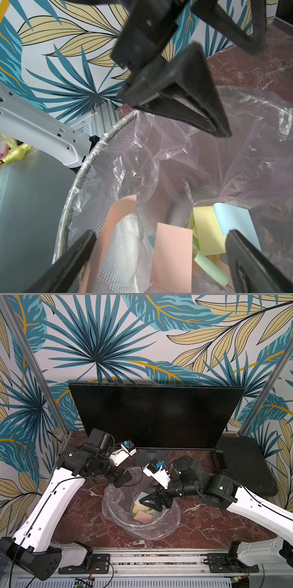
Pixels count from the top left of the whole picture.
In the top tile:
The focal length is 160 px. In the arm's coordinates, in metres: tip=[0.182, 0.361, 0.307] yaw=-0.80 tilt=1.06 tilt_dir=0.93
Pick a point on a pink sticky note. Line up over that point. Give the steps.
Pink sticky note: at (173, 253)
Where the gripper would land: (194, 249)
Offset right in the image ≈ -0.026 m
Offset up in the image ≈ -0.004 m
Image right, in the arm's axes = (cos(yaw), sin(yaw)) = (cos(-0.80), sin(-0.80)) = (0.697, -0.717)
Image up, in the arm's axes = (-sin(yaw), cos(yaw)) = (0.717, 0.697)
Move = offset right * image right + offset up * image up = -0.026 * (0.697, -0.717) + (-0.004) * (0.717, 0.697) = (-0.021, 0.016) m
Goal = tip + move = (0.182, 0.361) + (-0.021, 0.016) = (0.161, 0.377) m
Length of the move = sqrt((-0.021)^2 + 0.016^2) = 0.026 m
Lined up to begin with (within 0.02 m)? 0.026 >= 0.02, so no
